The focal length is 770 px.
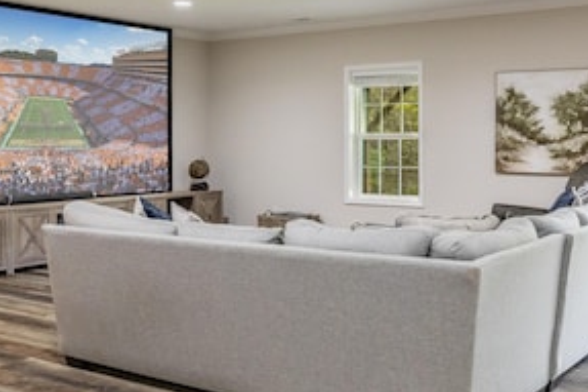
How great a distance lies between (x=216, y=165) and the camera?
9758 millimetres

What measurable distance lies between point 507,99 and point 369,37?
1.75m

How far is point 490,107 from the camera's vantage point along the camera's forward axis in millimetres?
7567

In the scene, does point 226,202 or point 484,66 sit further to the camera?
point 226,202

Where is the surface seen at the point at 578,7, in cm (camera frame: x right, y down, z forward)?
(266, -176, 700)

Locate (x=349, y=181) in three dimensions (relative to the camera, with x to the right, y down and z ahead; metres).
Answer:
(0.63, -0.17, 8.66)

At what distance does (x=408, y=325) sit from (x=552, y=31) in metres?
5.02

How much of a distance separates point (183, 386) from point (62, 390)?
598 millimetres

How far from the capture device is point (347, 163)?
8.65 m

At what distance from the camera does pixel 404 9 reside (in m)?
7.71

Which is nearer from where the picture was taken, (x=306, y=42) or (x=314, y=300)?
(x=314, y=300)

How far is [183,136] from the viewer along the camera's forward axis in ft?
30.9

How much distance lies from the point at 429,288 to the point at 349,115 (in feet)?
19.0

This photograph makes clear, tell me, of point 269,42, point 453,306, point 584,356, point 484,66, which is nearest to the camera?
point 453,306

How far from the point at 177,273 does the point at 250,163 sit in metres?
5.79

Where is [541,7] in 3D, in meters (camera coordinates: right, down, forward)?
(2.37, -1.80, 7.17)

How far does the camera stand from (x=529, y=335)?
3396mm

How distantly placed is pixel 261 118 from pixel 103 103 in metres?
1.94

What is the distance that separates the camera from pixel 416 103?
8.17m

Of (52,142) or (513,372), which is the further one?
(52,142)

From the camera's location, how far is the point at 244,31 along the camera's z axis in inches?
365

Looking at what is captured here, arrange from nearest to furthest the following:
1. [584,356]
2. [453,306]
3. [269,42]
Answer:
1. [453,306]
2. [584,356]
3. [269,42]

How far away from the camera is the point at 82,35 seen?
26.3ft
